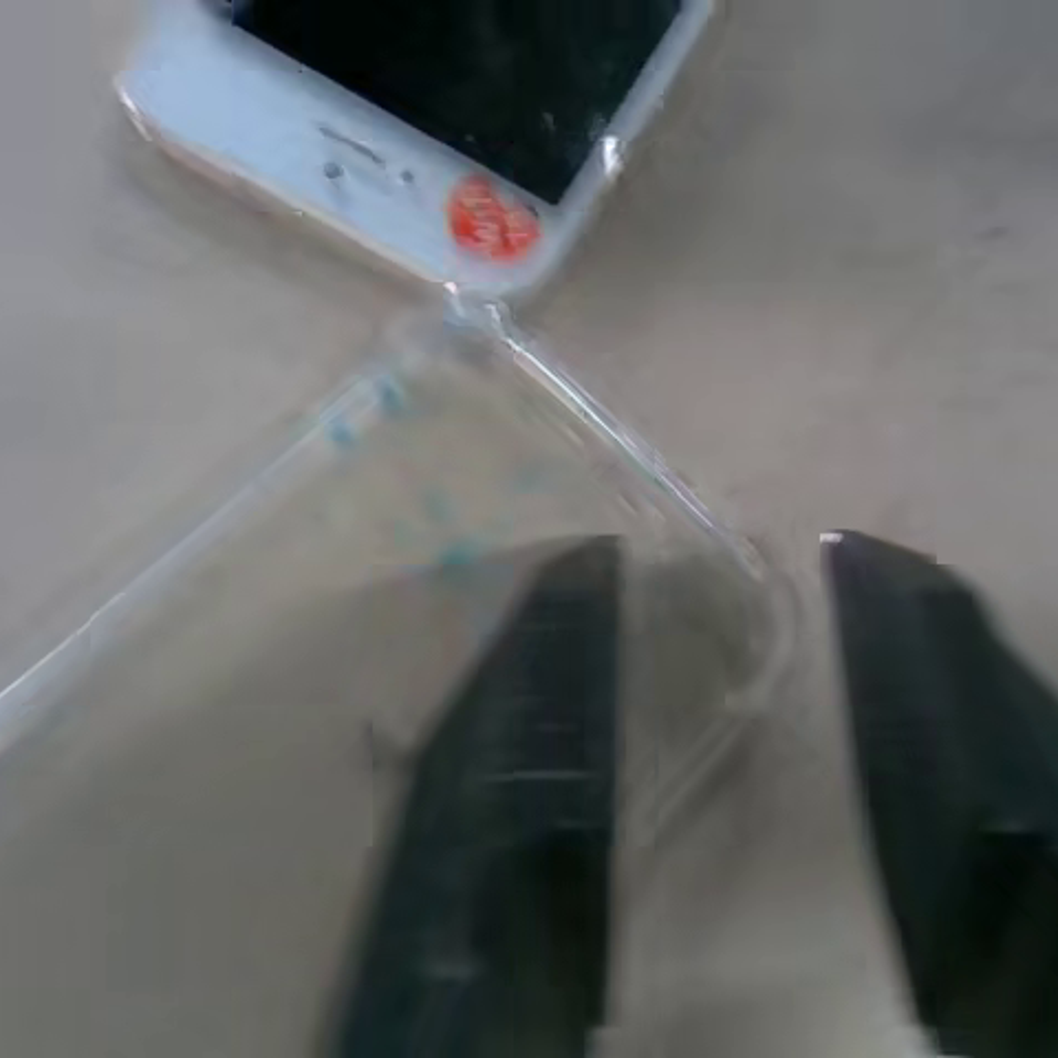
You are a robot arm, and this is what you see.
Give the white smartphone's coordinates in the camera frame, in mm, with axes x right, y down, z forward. -25, -51, 109
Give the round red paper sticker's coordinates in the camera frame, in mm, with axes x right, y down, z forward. -20, -38, 108
